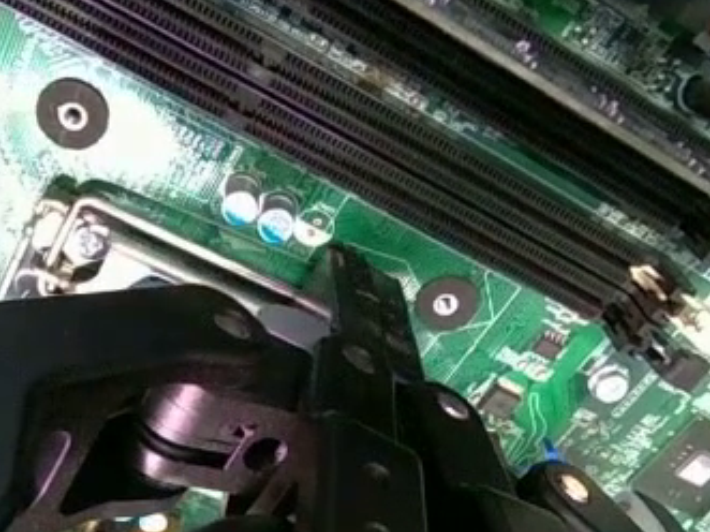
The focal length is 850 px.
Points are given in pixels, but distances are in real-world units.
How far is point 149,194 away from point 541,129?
0.219 feet

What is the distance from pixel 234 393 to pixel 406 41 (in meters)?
0.061

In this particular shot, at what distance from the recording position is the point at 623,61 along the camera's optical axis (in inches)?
5.64

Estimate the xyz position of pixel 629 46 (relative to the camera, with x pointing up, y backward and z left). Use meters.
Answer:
(0.034, -0.142, -0.043)

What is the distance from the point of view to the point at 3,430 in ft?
0.245

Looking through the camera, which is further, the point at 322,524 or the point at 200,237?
the point at 200,237

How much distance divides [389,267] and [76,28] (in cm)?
6.7

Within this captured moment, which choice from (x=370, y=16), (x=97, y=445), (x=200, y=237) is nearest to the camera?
(x=97, y=445)

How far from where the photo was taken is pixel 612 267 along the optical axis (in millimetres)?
155

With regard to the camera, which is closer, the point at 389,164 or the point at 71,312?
the point at 71,312

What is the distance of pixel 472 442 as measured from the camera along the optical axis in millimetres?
121

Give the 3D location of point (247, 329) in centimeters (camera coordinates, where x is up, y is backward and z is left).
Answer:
(-0.9, -11.8, 1.5)

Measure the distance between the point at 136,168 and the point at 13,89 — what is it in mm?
23

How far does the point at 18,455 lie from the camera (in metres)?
0.073

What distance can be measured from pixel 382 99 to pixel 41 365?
0.075 metres

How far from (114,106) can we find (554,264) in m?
0.081

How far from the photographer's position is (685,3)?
0.384ft

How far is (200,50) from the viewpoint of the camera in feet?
0.434

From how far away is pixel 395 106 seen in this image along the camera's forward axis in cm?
14.2

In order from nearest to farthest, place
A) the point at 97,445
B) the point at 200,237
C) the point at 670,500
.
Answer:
the point at 97,445 → the point at 200,237 → the point at 670,500

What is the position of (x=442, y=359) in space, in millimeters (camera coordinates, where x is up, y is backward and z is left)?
(-19, -169, -17)

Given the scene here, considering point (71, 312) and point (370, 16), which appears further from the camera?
point (370, 16)

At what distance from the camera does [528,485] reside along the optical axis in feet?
0.401
